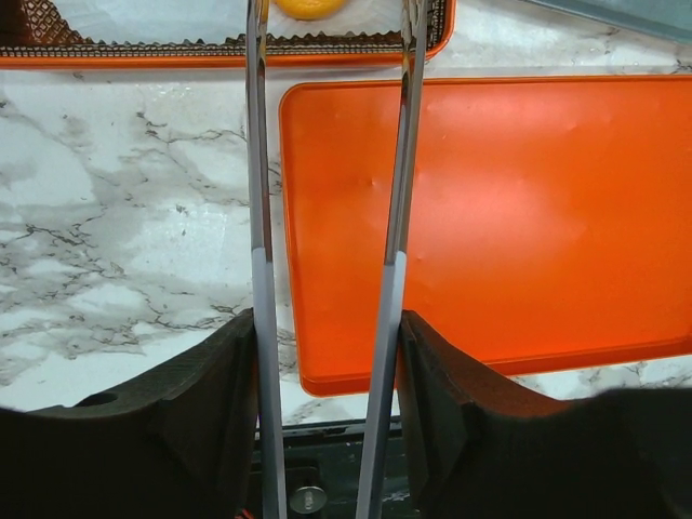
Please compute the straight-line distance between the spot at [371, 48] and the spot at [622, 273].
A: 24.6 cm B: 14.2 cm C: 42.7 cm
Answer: A: 24.6 cm
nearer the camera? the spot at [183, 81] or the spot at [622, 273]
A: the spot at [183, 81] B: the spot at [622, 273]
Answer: A: the spot at [183, 81]
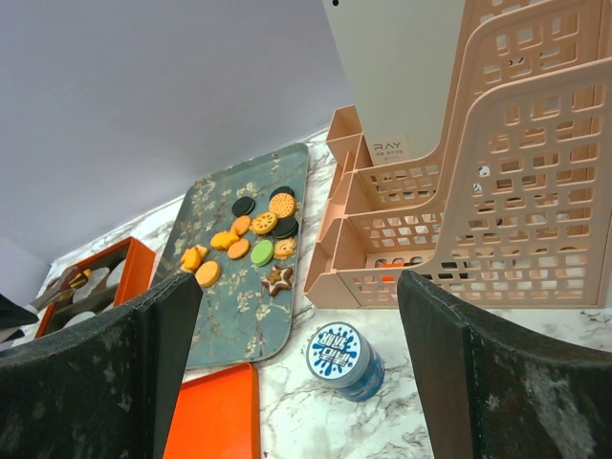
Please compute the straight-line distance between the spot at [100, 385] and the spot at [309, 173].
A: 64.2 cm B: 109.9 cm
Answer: A: 64.2 cm
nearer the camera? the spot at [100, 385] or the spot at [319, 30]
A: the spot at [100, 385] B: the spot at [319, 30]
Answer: A: the spot at [100, 385]
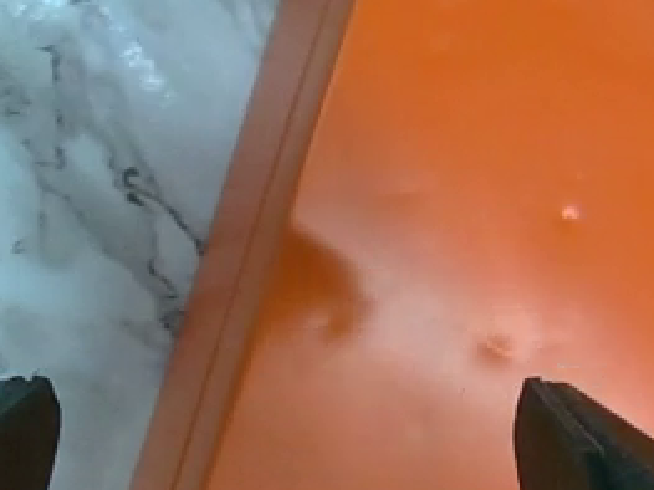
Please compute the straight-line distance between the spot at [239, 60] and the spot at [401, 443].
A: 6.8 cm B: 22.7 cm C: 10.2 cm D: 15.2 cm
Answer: C: 10.2 cm
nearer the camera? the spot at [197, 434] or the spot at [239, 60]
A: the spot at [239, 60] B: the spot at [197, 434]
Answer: B: the spot at [197, 434]
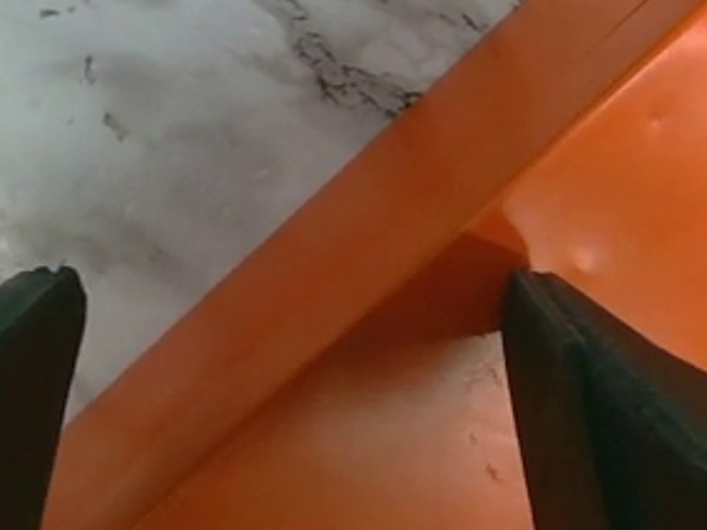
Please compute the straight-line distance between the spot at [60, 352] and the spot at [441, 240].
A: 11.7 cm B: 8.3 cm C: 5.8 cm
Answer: C: 5.8 cm
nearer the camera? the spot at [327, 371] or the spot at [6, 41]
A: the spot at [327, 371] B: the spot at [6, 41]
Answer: A: the spot at [327, 371]
